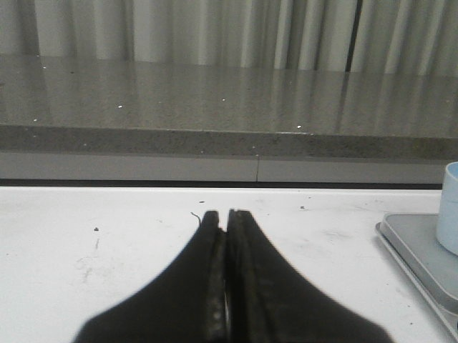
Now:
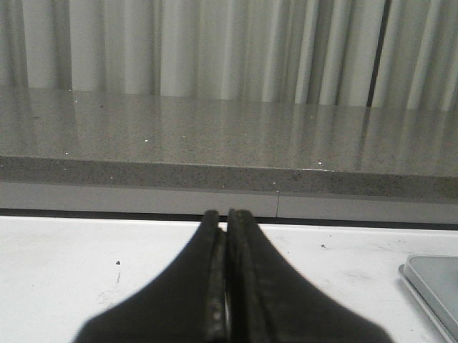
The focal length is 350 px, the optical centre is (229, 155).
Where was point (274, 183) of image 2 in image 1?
[253, 147]
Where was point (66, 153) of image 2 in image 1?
[35, 120]
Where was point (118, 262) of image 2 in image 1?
[96, 229]
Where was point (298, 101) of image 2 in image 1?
[277, 67]
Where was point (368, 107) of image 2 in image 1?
[347, 72]
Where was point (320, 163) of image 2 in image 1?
[299, 126]
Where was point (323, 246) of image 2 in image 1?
[302, 207]
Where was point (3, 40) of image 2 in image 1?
out of view
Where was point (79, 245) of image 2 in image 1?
[54, 213]
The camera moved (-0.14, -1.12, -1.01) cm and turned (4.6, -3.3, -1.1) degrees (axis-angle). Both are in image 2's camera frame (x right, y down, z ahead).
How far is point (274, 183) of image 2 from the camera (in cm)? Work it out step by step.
Match in image 1: (253, 147)
Lens distortion: small
Corrected for the turn = (253, 147) rotated by (-4.6, 3.3, 1.1) degrees = (273, 176)
Parallax in y = 176 - 183 = -7 px, too small to triangulate
Depth by eye: about 53.8 cm
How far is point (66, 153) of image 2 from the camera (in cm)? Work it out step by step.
Match in image 1: (35, 120)
Lens distortion: small
Corrected for the turn = (35, 120) rotated by (-4.6, 3.3, 1.1) degrees = (62, 145)
Parallax in y = 145 - 153 = -8 px, too small to triangulate
Depth by eye: about 53.4 cm
